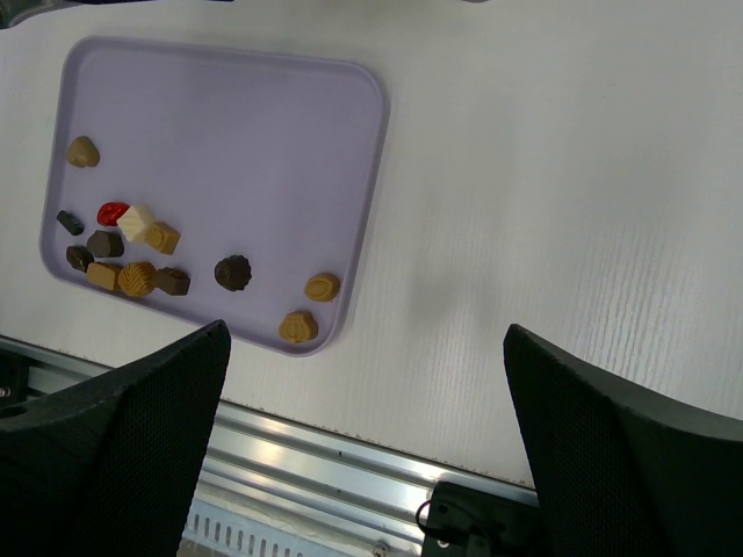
(1) Would a sticker reading 'bigger of the pair' be misplaced if it went on the lilac tray near (x=249, y=150) rather than the chocolate near (x=233, y=275)?
Solution: No.
(2) Scanned at equal distance, which of the lilac tray near (x=249, y=150) or the chocolate near (x=233, y=275) would fill fewer pixels of a time-of-flight sensor's image?
Solution: The chocolate.
